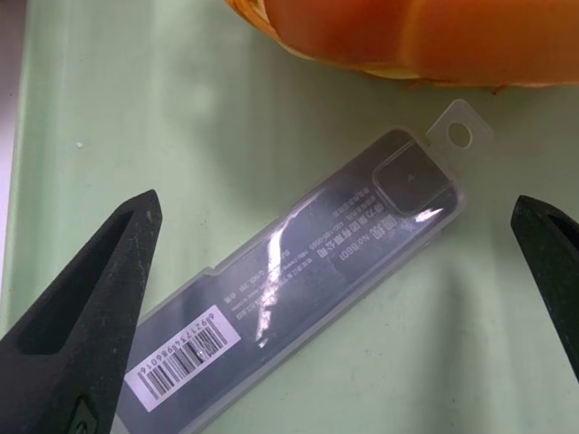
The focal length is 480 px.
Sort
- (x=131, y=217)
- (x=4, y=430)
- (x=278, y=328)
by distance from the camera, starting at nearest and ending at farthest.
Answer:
(x=4, y=430) < (x=131, y=217) < (x=278, y=328)

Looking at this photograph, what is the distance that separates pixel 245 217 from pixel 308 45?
0.224 ft

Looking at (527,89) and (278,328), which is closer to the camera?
(278,328)

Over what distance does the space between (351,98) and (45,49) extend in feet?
0.383

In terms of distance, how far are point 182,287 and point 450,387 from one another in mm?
89

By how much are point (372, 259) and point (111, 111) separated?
0.109 metres

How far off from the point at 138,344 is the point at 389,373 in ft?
0.255

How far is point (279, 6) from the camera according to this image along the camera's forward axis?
110 mm

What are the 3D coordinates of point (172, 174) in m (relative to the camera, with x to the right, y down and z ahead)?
(-0.041, -0.015, 0.168)

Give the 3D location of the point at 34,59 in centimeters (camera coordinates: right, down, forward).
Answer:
(-9.4, -5.8, 17.7)

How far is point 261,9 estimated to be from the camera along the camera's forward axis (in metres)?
0.122

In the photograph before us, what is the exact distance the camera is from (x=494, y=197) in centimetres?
15.8

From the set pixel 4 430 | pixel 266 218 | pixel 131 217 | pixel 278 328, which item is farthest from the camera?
pixel 266 218

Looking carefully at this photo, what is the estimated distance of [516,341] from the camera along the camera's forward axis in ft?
0.483

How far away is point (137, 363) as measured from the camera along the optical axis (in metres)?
0.140

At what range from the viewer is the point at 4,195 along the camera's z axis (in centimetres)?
17.2

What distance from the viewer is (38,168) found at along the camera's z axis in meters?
0.170

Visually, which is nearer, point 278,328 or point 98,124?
point 278,328

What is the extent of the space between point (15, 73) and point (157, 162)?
0.070m

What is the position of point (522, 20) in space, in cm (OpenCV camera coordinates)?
(4.4, -3.7, 8.8)

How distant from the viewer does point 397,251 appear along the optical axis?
0.143 metres

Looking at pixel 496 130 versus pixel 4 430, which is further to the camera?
pixel 496 130

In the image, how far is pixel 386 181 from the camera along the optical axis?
14.8 cm
